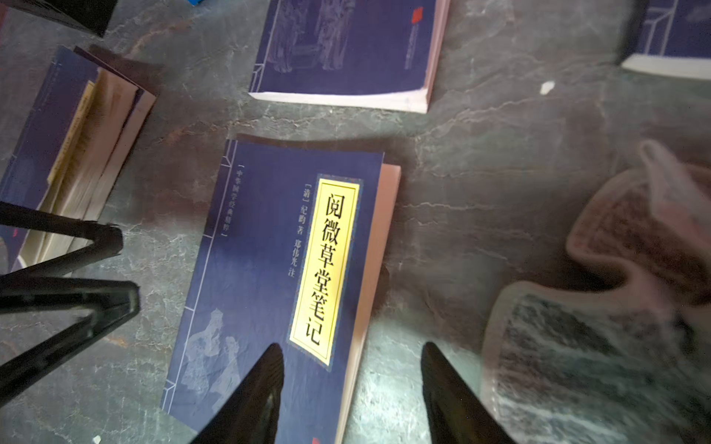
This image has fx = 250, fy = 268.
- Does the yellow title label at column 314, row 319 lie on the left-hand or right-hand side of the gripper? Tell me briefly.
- Left, that's it.
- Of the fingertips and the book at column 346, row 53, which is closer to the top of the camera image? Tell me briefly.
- The book at column 346, row 53 is closer to the top edge than the fingertips.
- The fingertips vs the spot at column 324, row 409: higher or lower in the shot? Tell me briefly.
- In the shot, the fingertips appear higher than the spot at column 324, row 409.
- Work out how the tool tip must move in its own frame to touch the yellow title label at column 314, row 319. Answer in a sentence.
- Shift 22 mm left, 29 mm down and 45 mm forward.
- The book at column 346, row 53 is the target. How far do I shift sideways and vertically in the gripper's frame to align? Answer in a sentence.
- To line the gripper up with the book at column 346, row 53 in its own frame, it should move 4 mm left and 105 mm up.
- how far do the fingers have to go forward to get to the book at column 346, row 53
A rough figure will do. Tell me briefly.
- Still 124 mm.
